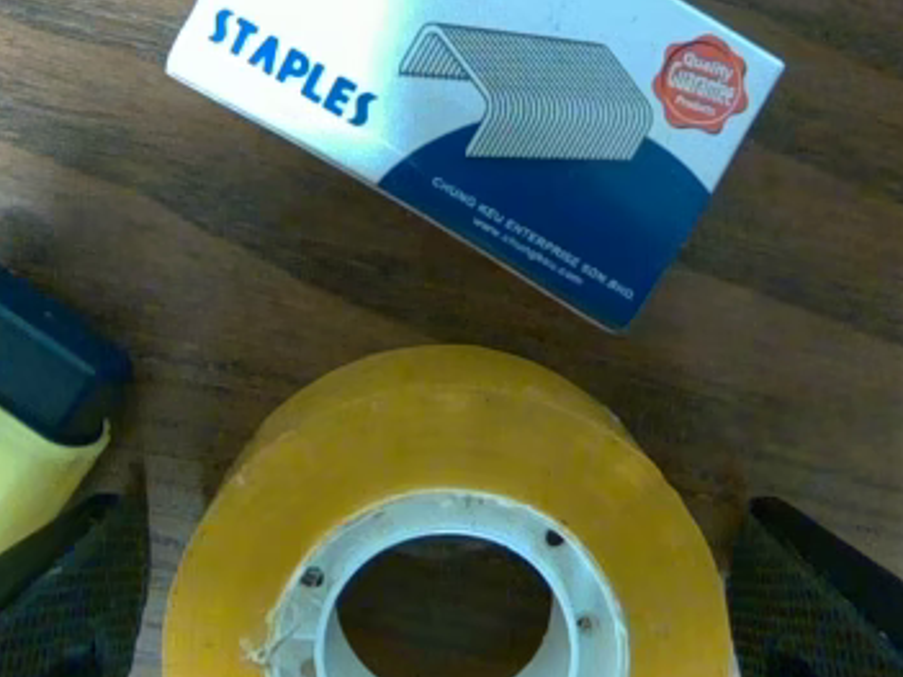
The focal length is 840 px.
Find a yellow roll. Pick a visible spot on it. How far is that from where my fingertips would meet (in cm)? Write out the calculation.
Where the fingertips would meet: pixel (422, 543), depth ~ 9.5 cm
Yellow roll: pixel (438, 441), depth ~ 7.8 cm
Forward = object depth - fingertip depth = 7.8 - 9.5 = -1.7 cm
Right of the fingertips ~ 0.2 cm
Down from the fingertips ~ -1.6 cm
Distance = sqrt(forward**2 + right**2 + down**2) = sqrt((-1.7)**2 + 0.2**2 + (-1.6)**2) = 2.3 cm
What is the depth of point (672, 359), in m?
0.10
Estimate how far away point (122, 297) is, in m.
0.09
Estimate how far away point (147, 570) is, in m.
0.10
